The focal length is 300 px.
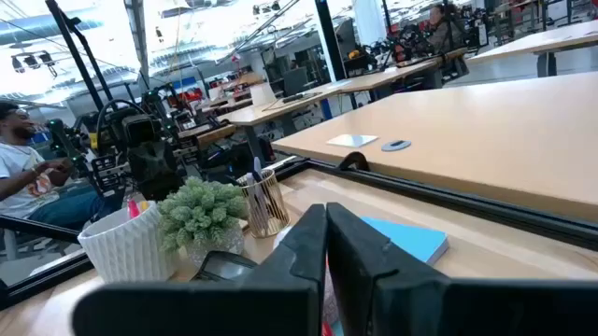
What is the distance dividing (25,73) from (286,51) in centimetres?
356.2

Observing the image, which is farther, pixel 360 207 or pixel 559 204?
pixel 360 207

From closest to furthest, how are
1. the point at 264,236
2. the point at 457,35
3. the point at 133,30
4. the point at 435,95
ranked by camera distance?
the point at 264,236 → the point at 435,95 → the point at 457,35 → the point at 133,30

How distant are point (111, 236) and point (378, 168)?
524mm

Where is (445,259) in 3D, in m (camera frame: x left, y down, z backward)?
(-0.171, 0.107, -0.356)

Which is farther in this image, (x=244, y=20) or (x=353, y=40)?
(x=244, y=20)

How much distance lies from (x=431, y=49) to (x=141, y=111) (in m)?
2.85

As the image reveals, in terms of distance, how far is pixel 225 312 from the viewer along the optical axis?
35 mm

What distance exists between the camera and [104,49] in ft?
13.63

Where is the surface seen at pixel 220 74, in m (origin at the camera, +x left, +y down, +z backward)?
(1.252, -1.477, -4.775)

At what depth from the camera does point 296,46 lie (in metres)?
4.95

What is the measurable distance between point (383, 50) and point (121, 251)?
3.20 metres

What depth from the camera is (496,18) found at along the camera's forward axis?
4.16 meters

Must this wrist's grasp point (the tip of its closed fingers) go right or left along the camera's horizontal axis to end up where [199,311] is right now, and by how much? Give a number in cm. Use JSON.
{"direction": "left", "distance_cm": 2.2}

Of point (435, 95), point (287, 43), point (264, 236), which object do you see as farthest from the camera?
point (287, 43)

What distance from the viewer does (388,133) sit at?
2.903 ft

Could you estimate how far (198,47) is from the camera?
4563mm

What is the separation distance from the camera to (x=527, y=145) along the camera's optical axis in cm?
56.3

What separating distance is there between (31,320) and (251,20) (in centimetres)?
493.5

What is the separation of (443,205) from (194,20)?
4.92m

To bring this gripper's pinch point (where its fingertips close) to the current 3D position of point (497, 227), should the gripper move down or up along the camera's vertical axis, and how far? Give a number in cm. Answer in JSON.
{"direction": "down", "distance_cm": 5.7}

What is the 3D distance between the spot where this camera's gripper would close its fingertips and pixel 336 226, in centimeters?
2.3

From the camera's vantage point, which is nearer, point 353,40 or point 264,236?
point 264,236

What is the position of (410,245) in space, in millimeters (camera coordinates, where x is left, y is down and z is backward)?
(-138, 97, -377)

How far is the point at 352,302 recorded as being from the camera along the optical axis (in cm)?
7.6

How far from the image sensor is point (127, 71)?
4.31 meters

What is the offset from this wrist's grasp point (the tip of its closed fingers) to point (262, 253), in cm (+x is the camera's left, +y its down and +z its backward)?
(7.1, 11.8, -37.8)
